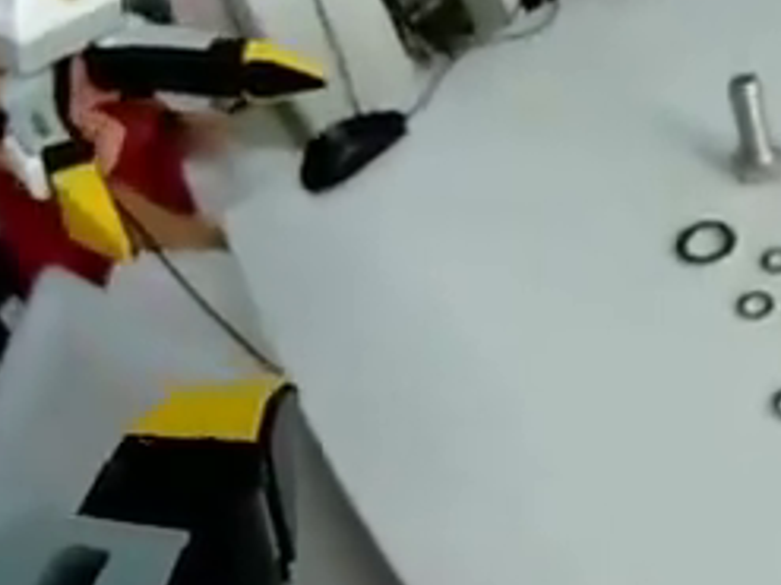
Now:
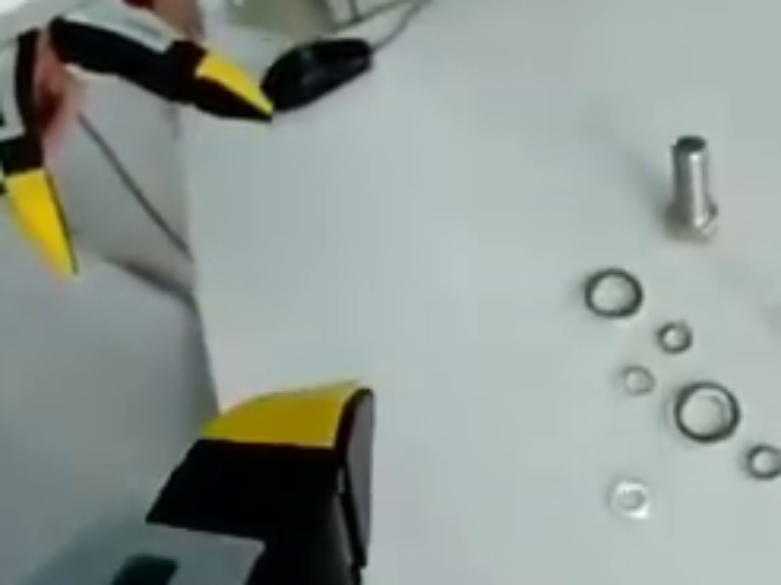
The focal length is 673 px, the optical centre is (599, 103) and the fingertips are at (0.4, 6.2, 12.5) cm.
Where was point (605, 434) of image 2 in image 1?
[740, 355]
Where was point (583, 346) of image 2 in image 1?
[694, 290]
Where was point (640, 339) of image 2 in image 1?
[746, 270]
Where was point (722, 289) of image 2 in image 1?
out of view
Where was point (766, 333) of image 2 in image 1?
out of view
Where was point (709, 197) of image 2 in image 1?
[771, 138]
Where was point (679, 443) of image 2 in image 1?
out of view
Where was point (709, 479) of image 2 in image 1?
out of view
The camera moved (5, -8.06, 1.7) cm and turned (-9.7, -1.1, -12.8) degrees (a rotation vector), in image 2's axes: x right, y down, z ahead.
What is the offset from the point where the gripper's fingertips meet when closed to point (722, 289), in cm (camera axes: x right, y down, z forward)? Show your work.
In image 1: out of view, so can't triangulate
Estimated depth ≈ 36.5 cm
Right of the camera ≈ 6.9 cm
Down from the camera ≈ 10.5 cm
Offset = (right, down, depth) - fingertips = (6.9, 10.5, 36.5) - (0.4, 6.2, 12.5) = (6.5, 4.3, 24.0) cm
Would closing now pinch that exact spot? no
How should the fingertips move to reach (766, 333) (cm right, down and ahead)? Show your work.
In image 1: out of view, so can't triangulate
Estimated depth ≈ 33.8 cm
Right of the camera ≈ 8.9 cm
Down from the camera ≈ 12.4 cm
Offset = (right, down, depth) - fingertips = (8.9, 12.4, 33.8) - (0.4, 6.2, 12.5) = (8.5, 6.2, 21.3) cm
Would closing now pinch that exact spot? no
